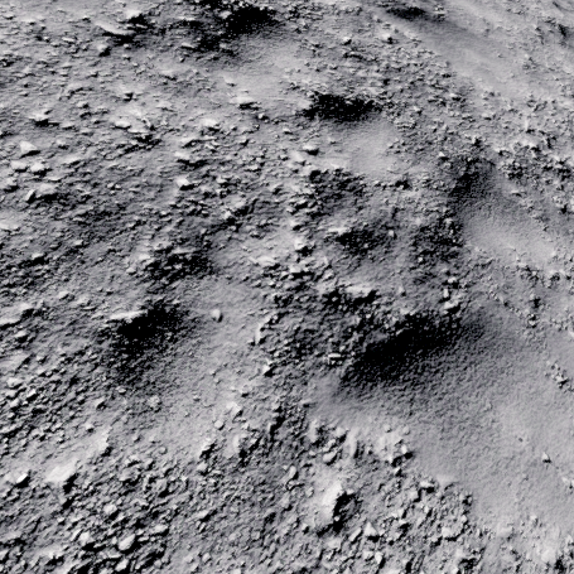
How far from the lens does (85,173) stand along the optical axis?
213 cm

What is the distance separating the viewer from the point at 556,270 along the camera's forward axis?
303 cm

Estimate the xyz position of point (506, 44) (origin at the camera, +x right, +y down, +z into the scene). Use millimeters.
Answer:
(2685, -2914, 5196)

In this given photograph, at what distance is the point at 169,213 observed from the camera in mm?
2152

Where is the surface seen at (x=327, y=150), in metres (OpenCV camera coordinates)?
(0.28, -0.91, 2.85)

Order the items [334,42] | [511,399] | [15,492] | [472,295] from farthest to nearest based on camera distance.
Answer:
[334,42] > [472,295] > [511,399] > [15,492]

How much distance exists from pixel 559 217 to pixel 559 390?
1720mm

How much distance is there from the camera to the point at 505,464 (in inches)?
78.2

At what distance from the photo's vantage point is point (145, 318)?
1.81 m

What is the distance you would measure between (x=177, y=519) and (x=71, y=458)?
0.44 meters

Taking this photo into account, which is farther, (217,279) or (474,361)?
(474,361)

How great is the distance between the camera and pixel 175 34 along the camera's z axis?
2.98 m

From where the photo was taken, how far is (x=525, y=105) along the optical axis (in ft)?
14.3

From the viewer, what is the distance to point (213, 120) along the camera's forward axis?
264cm

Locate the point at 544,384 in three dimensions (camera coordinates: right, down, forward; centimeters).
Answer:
(157, 60, 237)

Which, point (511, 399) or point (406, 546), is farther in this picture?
point (511, 399)

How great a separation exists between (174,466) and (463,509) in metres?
1.35

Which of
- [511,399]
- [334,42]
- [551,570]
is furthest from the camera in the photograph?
[334,42]

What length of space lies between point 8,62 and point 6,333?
5.39 ft

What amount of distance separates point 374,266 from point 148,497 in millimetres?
1692

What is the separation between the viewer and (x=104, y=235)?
77.6 inches

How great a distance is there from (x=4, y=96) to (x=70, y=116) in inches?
12.3

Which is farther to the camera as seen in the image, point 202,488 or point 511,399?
point 511,399
